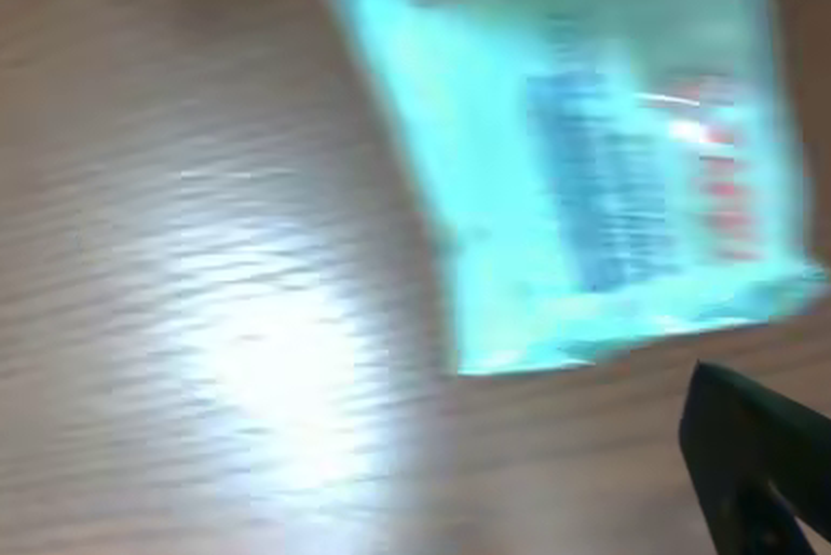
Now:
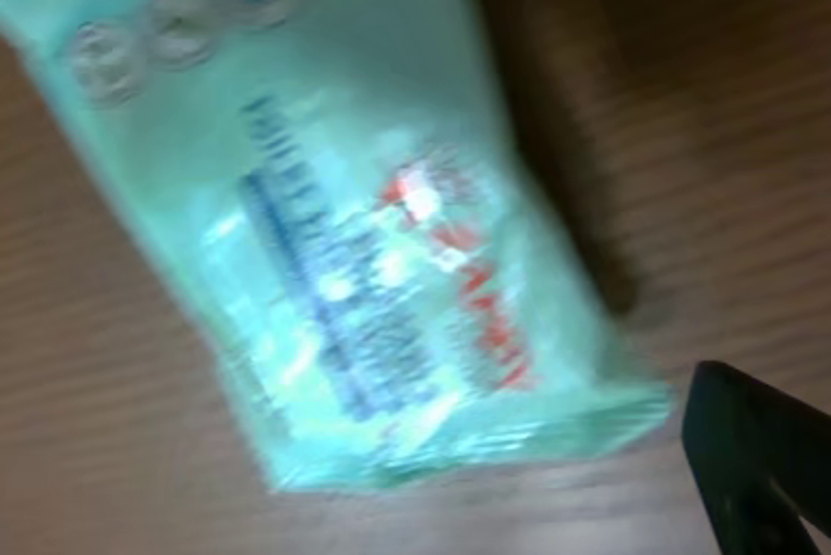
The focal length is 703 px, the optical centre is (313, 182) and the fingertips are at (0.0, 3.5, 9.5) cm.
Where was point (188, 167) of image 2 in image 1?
[479, 66]
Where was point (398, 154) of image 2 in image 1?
[683, 65]
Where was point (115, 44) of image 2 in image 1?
out of view
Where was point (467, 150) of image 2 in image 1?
[738, 67]
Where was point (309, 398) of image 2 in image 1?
[539, 279]
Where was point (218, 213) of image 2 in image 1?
[495, 109]
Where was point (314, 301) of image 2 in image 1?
[572, 187]
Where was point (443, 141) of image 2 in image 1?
[725, 56]
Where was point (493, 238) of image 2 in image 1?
[751, 136]
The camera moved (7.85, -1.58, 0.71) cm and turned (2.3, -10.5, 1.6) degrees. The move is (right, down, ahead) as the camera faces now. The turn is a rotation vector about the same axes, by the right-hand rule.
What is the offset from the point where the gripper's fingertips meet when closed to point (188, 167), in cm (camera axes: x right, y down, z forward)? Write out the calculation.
In image 1: (479, 66)
Lens distortion: small
Corrected for the turn = (479, 66) rotated by (-2.3, 10.5, -1.6) degrees = (618, 82)
Shift in x = 618 - 188 = 430 px
Pixels from centre = 618 - 313 = 305 px
Depth = (focal length * move right - pixels from centre * move ahead) / shift = (703 * 7.85 - 305 * 0.71) / 430 = (5518.55 - 216.55) / 430 = 5302 / 430 = 12.3 cm
Right of the camera = (x - centre x) * depth / focal length = (188 - 313) * 12.3 / 703 = -2.2 cm
Down from the camera = (y - centre y) * depth / focal length = (167 - 182) * 12.3 / 703 = -0.3 cm
From the fingertips = (right, down, depth) - fingertips = (-2.2, -0.3, 12.3) - (0.0, 3.5, 9.5) = (-2.2, -3.8, 2.8) cm
Between the fingers? no
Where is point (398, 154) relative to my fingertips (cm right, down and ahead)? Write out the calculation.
In image 1: (683, 65)
Lens distortion: small
Corrected for the turn = (683, 65) rotated by (-2.3, 10.5, -1.6) degrees = (860, 68)
Shift in x = 860 - 398 = 462 px
Pixels from centre = 860 - 313 = 547 px
Depth = (focal length * move right - pixels from centre * move ahead) / shift = (703 * 7.85 - 547 * 0.71) / 462 = (5518.55 - 388.37) / 462 = 5130.18 / 462 = 11.1 cm
Right of the camera = (x - centre x) * depth / focal length = (398 - 313) * 11.1 / 703 = 1.3 cm
Down from the camera = (y - centre y) * depth / focal length = (154 - 182) * 11.1 / 703 = -0.4 cm
From the fingertips = (right, down, depth) - fingertips = (1.3, -0.4, 11.1) - (0.0, 3.5, 9.5) = (1.3, -3.9, 1.6) cm
Between the fingers? no
